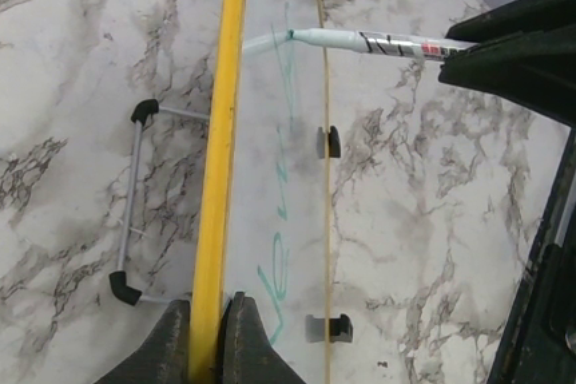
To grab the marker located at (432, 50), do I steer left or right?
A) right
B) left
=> A)
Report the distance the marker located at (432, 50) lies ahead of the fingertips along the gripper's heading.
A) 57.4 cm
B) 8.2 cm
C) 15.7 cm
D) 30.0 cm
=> C)
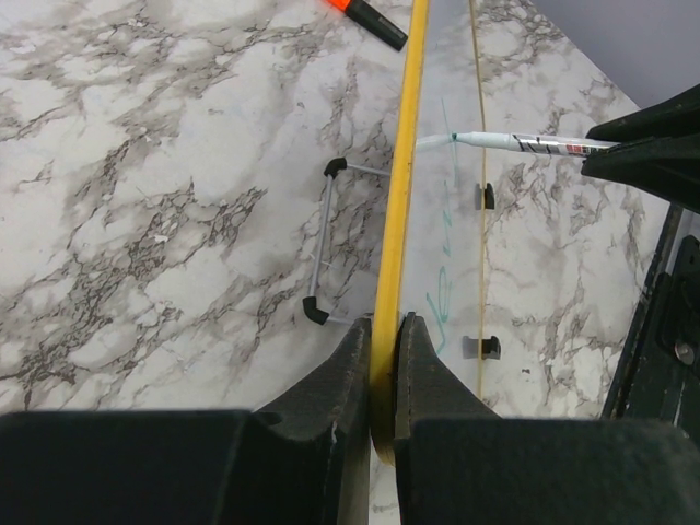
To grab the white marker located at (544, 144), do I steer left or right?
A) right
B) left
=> A)
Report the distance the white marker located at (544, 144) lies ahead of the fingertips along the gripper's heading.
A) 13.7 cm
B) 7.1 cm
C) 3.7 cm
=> A)
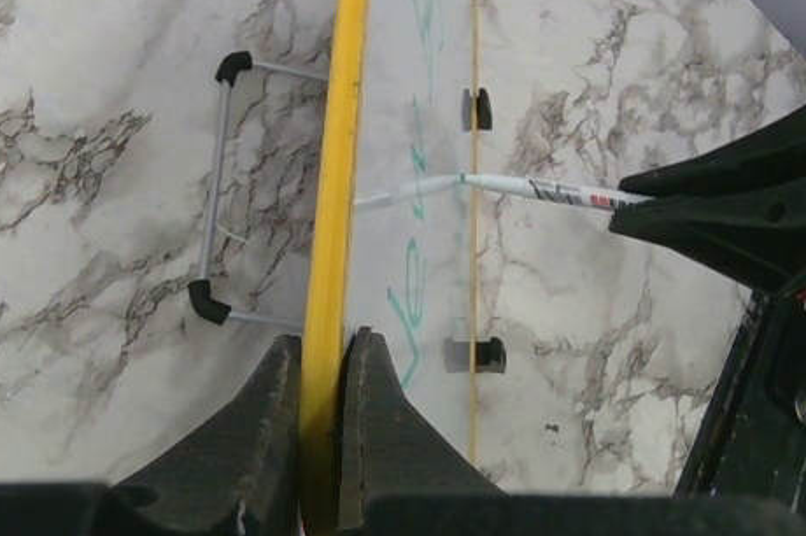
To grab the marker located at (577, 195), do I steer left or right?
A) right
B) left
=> A)
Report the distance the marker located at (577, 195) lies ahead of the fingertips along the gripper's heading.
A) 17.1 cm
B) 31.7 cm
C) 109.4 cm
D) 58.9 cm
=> A)
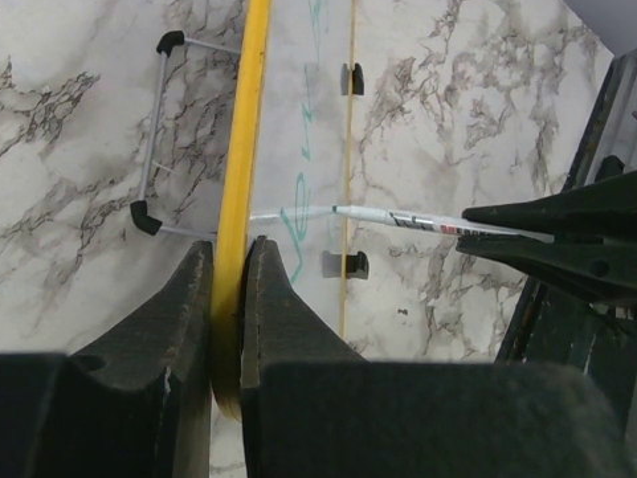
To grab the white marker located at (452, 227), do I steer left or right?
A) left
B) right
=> B)
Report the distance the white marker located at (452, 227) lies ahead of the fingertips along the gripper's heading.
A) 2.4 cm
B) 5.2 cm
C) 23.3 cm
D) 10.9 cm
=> D)
